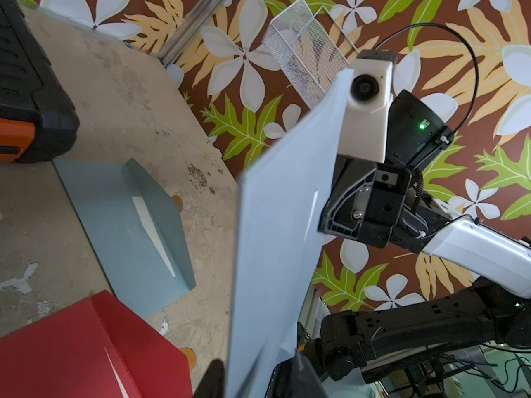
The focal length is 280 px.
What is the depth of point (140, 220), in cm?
41.7
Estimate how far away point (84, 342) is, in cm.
28.2
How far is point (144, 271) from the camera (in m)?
0.38
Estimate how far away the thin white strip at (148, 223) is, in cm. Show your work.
Actual size ≈ 11.3 cm
Edges: (136, 196), (166, 265)
Apparent size = √((166 - 136)² + (265 - 196)²) = 75 px
Distance = focal length · actual size / apparent size = 280 · 11.3 / 75 = 42.2 cm
